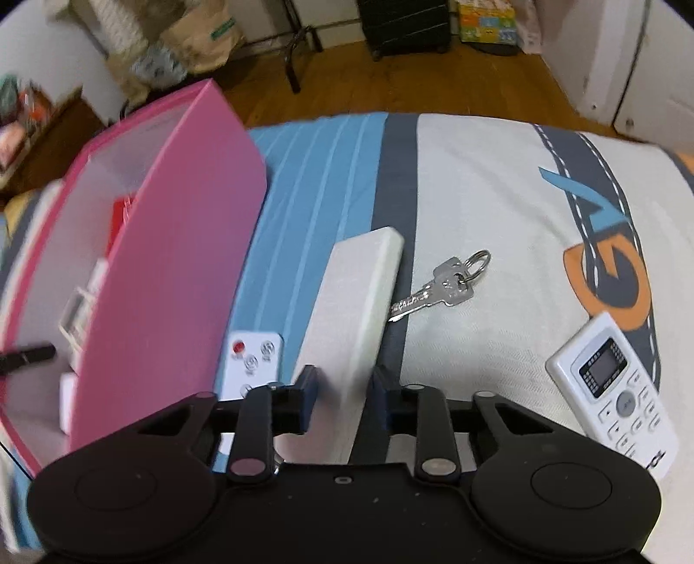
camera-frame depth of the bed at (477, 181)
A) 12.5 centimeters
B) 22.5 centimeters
B)

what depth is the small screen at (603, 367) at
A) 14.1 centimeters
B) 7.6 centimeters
A)

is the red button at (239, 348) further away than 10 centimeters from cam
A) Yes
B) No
A)

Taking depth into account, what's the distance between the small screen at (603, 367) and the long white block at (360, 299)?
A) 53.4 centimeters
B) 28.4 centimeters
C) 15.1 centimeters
C)

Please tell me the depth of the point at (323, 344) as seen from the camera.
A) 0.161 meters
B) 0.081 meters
A)

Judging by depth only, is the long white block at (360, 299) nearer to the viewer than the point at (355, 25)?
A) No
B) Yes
B)

